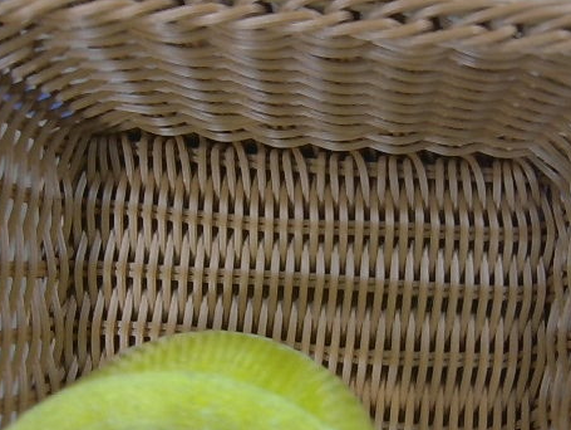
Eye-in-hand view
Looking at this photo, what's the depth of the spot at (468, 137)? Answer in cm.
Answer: 19.7 cm.
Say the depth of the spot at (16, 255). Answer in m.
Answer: 0.195 m.
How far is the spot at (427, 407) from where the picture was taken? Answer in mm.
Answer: 201 mm.
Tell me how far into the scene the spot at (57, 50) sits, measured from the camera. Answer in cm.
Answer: 17.5 cm.
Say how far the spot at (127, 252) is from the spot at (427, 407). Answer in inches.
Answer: 4.7 in.
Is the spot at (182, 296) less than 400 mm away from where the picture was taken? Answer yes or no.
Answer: Yes.
